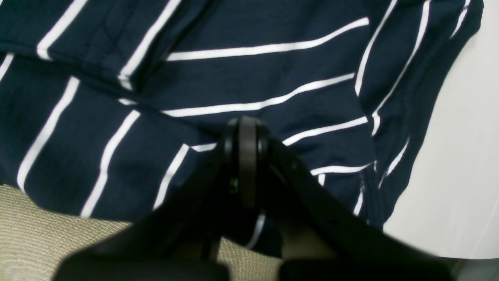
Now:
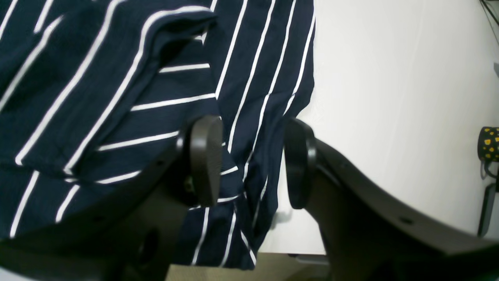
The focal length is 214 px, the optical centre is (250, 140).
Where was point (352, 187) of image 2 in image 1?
on the gripper
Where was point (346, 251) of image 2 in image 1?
on the gripper
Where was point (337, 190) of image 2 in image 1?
on the gripper
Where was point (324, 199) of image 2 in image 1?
on the gripper
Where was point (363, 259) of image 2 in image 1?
on the gripper
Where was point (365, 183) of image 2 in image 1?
on the gripper
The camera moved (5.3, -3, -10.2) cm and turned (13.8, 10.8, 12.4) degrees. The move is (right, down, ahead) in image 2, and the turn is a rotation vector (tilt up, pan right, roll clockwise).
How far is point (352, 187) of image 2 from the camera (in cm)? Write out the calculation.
Match in image 1: it moves with the camera, so can't triangulate
Depth by eye ≈ 6.5 cm
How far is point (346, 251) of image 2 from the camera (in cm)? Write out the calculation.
Match in image 1: it moves with the camera, so can't triangulate
Depth by eye ≈ 7.0 cm
